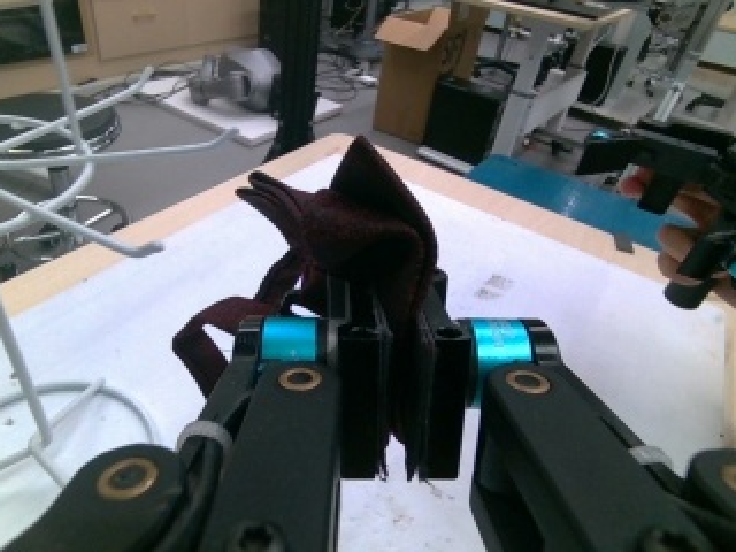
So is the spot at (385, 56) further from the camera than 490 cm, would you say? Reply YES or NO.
NO

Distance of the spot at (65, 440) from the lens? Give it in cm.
31.0 cm

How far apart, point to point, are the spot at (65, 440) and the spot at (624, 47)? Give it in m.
3.631 m

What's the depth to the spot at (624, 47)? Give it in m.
3.122 m

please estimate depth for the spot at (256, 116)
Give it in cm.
238.8 cm

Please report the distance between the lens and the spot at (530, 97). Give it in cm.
202.5 cm

